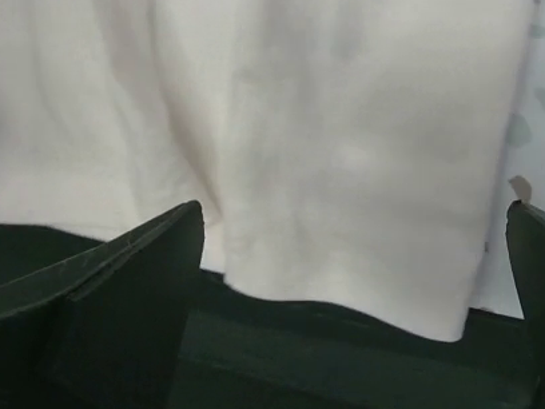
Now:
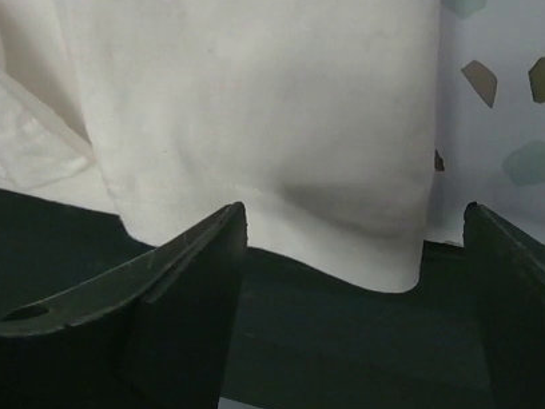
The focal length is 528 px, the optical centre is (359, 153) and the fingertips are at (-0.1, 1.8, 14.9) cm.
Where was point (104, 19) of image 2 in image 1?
[263, 120]
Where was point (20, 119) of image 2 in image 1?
[179, 181]
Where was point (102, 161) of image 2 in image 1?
[230, 222]
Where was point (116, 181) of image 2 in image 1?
[239, 239]
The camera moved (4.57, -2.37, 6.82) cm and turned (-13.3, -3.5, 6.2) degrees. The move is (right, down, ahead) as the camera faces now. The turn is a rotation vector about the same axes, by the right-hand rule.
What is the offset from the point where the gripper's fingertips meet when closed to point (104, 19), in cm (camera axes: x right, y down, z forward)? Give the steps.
Same point in image 1: (263, 120)
Lens distortion: small
With the camera's turn undone = (263, 120) rotated by (13.3, 3.5, -6.2) degrees = (283, 3)
Shift in x = 283 - 104 = 179 px
Pixels from centre = 283 - 359 = -76 px
Depth = (focal length × move right - pixels from centre × move ahead) / shift = (528 × 4.57 - (-76) × 6.82) / 179 = (2412.96 - (-518.32)) / 179 = 2931.28 / 179 = 16.4 cm
Right of the camera = (x - centre x) × depth / focal length = (104 - 359) × 16.4 / 528 = -7.9 cm
Down from the camera = (y - centre y) × depth / focal length = (19 - 153) × 16.4 / 528 = -4.2 cm
From the fingertips = (right, down, depth) - fingertips = (-7.9, -4.2, 16.4) - (-0.1, 1.8, 14.9) = (-7.8, -6.0, 1.5) cm
Between the fingers? no
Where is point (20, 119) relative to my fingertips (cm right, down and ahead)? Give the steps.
Same point in image 1: (179, 181)
Lens distortion: small
With the camera's turn undone = (179, 181) rotated by (13.3, 3.5, -6.2) degrees = (210, 76)
Shift in x = 210 - 20 = 190 px
Pixels from centre = 210 - 359 = -149 px
Depth = (focal length × move right - pixels from centre × move ahead) / shift = (528 × 4.57 - (-149) × 6.82) / 190 = (2412.96 - (-1016.18)) / 190 = 3429.14 / 190 = 18.0 cm
Right of the camera ≈ -11.7 cm
Down from the camera ≈ -1.2 cm
From the fingertips = (right, down, depth) - fingertips = (-11.7, -1.2, 18.0) - (-0.1, 1.8, 14.9) = (-11.6, -3.0, 3.1) cm
Between the fingers? no
